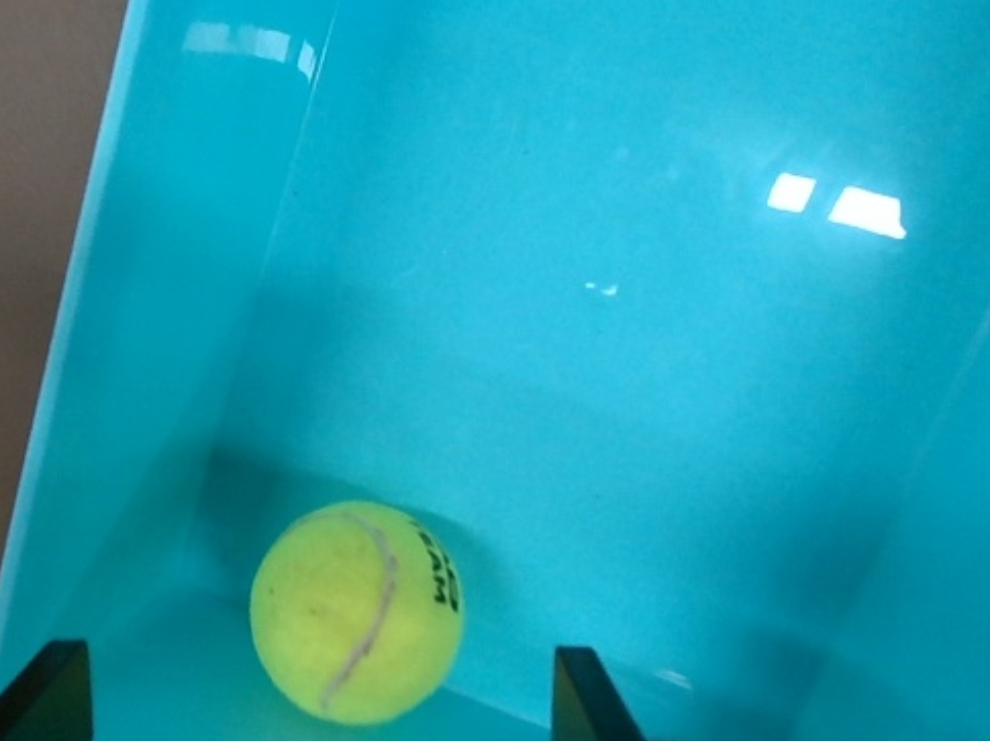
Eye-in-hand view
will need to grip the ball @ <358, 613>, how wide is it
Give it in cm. ~6.2 centimeters.
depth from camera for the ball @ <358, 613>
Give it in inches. ~8.5 inches.
